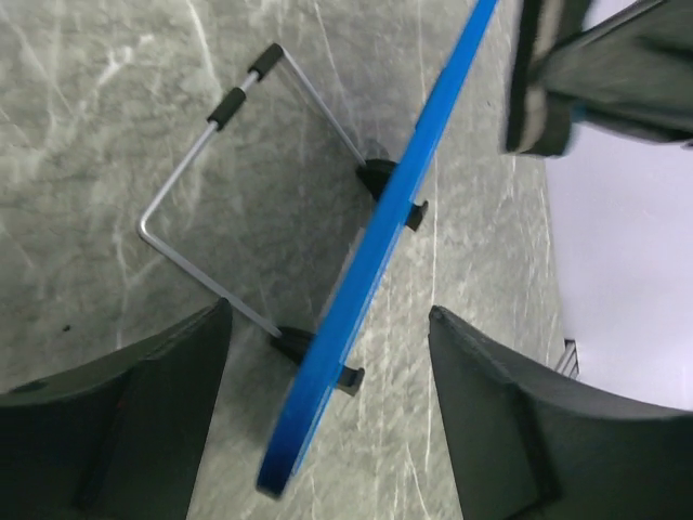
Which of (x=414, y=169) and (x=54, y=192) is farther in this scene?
(x=54, y=192)

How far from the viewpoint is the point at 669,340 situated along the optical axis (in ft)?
2.396

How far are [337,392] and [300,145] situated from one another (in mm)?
177

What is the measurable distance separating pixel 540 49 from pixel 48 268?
0.702ft

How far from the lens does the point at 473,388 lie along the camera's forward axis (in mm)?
101

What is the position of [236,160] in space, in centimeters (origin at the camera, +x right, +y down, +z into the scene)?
(-6.4, -6.0, 24.9)

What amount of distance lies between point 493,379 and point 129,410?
0.236ft

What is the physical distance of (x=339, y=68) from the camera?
32.1cm

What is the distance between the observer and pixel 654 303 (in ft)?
2.382

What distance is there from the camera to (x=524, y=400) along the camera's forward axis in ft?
0.245

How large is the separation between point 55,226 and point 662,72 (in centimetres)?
24.5

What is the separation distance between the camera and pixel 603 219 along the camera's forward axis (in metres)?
0.733

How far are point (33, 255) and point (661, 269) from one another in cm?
84.8

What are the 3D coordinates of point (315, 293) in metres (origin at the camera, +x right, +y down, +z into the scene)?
(-0.020, 0.021, 0.296)

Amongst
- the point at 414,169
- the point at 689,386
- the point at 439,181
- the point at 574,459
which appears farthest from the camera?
the point at 689,386

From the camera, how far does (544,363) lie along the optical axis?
0.688 metres

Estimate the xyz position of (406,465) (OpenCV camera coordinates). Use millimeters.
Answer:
(55, 181, 376)

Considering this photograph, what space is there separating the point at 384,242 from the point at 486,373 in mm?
37

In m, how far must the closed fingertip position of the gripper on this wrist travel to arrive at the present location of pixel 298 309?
0.137

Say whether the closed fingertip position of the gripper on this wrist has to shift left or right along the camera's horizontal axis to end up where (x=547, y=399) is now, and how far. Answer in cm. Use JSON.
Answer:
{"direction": "right", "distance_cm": 4.1}

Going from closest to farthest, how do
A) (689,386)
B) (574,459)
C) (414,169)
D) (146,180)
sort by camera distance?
(574,459) < (414,169) < (146,180) < (689,386)

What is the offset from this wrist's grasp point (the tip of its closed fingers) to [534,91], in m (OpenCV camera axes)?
(0.076, -0.081, 0.006)

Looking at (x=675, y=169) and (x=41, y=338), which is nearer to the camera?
(x=41, y=338)

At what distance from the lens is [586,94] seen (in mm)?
154

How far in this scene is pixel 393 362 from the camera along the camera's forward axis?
0.364m

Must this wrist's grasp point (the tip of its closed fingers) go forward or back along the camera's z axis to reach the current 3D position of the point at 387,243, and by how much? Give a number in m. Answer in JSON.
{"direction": "back", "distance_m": 0.064}
